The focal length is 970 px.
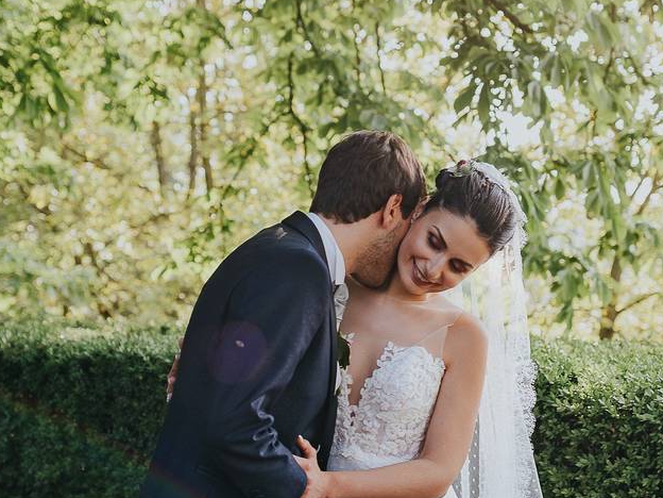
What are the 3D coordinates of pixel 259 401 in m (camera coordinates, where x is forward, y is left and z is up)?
(2.26, 0.17, -0.35)

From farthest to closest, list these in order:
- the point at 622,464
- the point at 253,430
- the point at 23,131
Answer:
the point at 23,131 > the point at 622,464 > the point at 253,430

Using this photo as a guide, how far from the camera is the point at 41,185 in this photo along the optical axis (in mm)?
14813

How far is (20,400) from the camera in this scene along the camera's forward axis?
6.00m

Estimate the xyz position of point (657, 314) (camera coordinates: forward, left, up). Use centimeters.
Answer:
(1468, -501, -101)

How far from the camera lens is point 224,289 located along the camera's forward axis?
239 cm

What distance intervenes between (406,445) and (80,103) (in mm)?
6773

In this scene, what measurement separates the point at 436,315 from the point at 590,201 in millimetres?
2861

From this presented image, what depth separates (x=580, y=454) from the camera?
145 inches

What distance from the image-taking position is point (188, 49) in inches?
384

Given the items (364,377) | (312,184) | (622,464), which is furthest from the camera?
(312,184)

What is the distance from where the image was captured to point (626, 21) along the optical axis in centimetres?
592

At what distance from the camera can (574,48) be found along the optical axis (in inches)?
232

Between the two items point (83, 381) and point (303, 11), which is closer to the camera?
point (83, 381)

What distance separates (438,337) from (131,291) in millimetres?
14047

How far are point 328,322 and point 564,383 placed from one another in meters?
1.65

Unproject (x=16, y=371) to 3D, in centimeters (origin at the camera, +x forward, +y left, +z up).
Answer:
(600, 192, -75)

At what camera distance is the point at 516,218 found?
3.02 m

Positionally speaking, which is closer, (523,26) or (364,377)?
(364,377)

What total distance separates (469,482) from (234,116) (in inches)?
550

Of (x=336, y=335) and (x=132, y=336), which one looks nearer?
(x=336, y=335)

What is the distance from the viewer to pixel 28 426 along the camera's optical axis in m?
5.80

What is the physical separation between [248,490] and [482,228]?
109 centimetres
